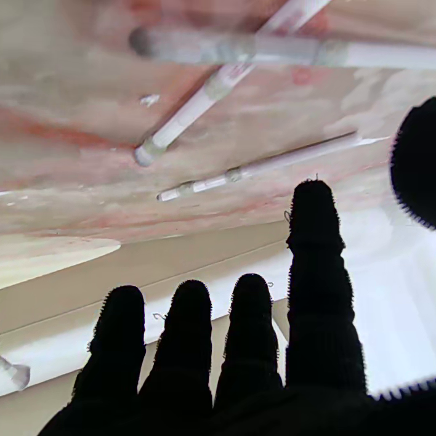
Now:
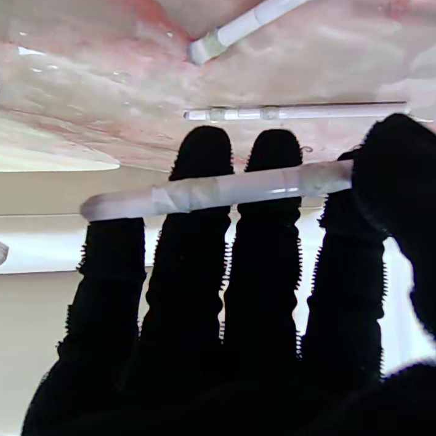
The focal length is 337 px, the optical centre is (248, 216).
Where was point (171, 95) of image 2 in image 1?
[139, 187]
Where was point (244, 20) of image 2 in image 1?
[169, 127]
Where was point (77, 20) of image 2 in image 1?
[27, 163]
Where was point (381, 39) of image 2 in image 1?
[302, 99]
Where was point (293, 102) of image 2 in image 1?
[251, 160]
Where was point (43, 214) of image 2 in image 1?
[60, 315]
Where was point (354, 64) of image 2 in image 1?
[290, 121]
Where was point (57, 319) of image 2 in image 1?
hidden
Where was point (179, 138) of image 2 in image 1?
[164, 211]
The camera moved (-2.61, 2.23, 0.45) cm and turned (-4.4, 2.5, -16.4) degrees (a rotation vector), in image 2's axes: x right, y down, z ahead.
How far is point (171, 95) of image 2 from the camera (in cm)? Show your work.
In image 1: (139, 187)
Lens distortion: small
Without the rotation = (139, 187) rotated by (4.4, -2.5, 16.4) degrees = (138, 128)
Disparity in x = 138 - 171 = -33 px
Pixels from centre = 138 - 248 = -110 px
Depth = (focal length · move right - pixels from centre · move ahead) / disparity = (337 · (-2.61) - (-110) · 0.45) / (-33) = (-879.57 - (-49.5)) / (-33) = -830.07 / (-33) = 25.2 cm
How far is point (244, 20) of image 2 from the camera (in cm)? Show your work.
In image 1: (169, 127)
Lens distortion: small
Without the rotation = (169, 127) rotated by (4.4, -2.5, 16.4) degrees = (185, 76)
Disparity in x = 185 - 244 = -59 px
Pixels from centre = 185 - 248 = -63 px
Depth = (focal length · move right - pixels from centre · move ahead) / disparity = (337 · (-2.61) - (-63) · 0.45) / (-59) = (-879.57 - (-28.35)) / (-59) = -851.22 / (-59) = 14.4 cm
